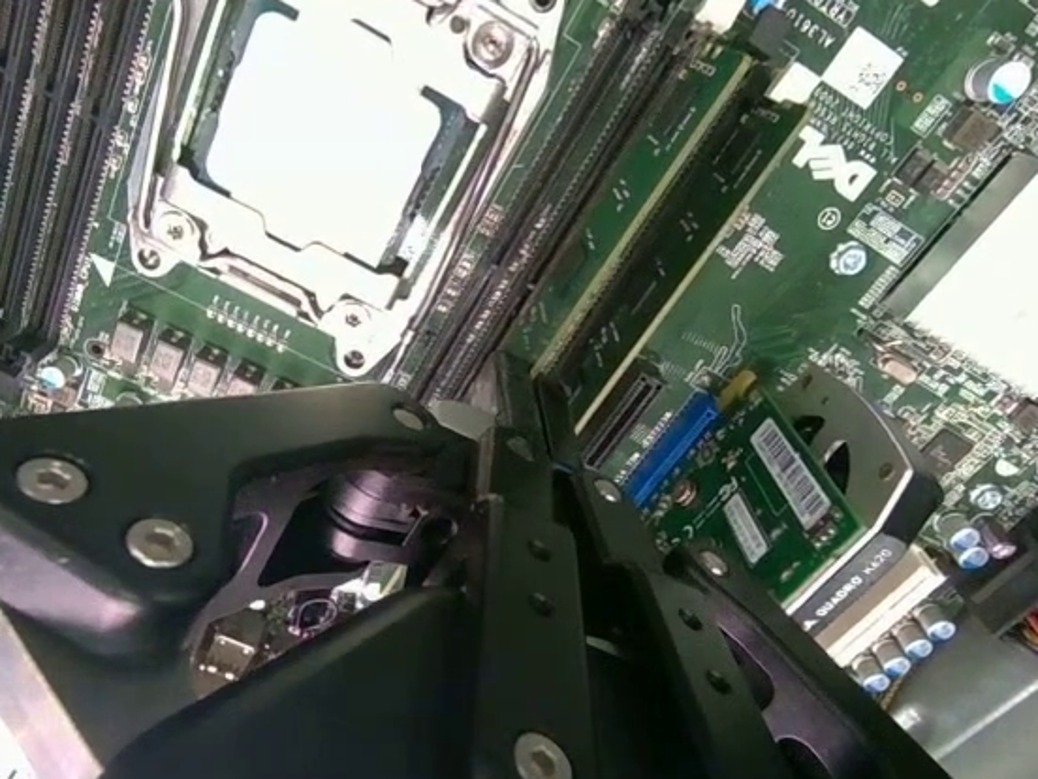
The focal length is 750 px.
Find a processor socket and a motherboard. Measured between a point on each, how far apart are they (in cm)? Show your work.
Processor socket: pixel (346, 123), depth ≈ 15.9 cm
Motherboard: pixel (702, 202), depth ≈ 15.8 cm
Offset in the image plane ≈ 7.8 cm
Depth offset = 15.9 − 15.8 = 0.1 cm
Total distance = √(offset in the image plane² + depth offset²) = √(7.8² + 0.1²) = 7.8 cm
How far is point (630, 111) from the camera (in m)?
0.161
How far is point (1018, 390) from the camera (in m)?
0.194
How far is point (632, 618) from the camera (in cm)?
9.9
